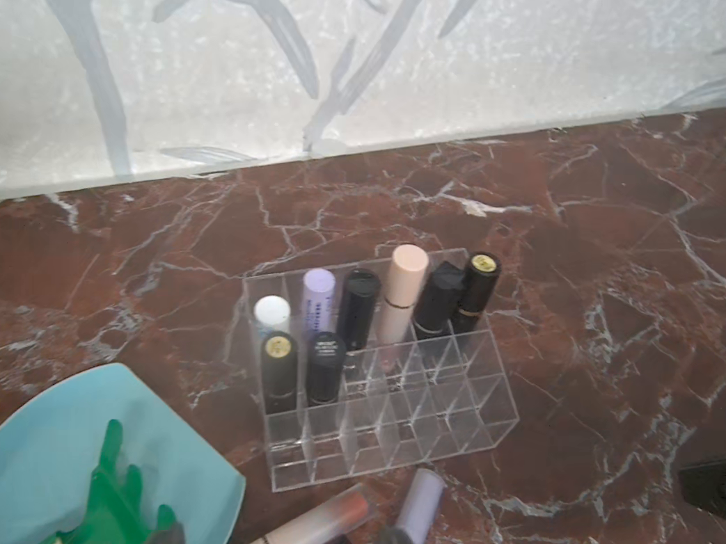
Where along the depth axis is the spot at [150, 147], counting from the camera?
45.4 centimeters.
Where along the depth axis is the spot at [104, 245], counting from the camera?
37.0 centimeters.
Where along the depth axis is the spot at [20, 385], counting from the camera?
27.9 centimeters.
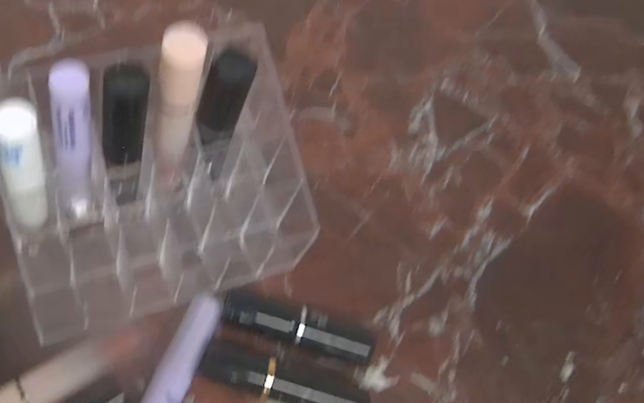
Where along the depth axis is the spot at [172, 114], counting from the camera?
24.2 centimeters.
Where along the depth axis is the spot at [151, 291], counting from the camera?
27.6 centimeters.
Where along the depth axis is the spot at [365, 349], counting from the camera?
29.0 centimeters.
